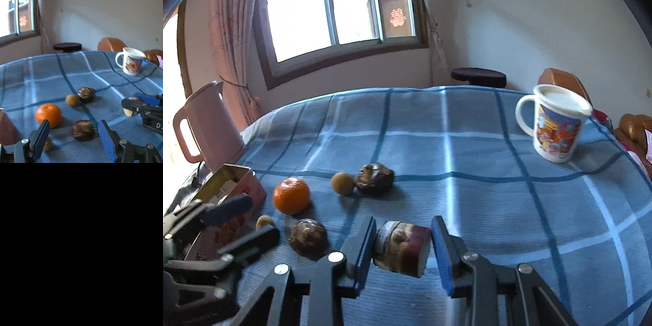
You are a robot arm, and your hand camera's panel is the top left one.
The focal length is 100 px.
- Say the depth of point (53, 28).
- 223.0 centimetres
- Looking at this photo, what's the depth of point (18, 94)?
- 23.3 centimetres
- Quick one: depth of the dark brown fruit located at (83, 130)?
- 13.7 centimetres
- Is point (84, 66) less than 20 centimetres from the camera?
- no
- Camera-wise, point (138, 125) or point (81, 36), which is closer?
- point (138, 125)
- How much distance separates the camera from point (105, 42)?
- 144.9 centimetres
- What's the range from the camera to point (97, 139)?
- 14.2 centimetres
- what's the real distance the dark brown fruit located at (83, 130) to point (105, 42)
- 153.2 centimetres
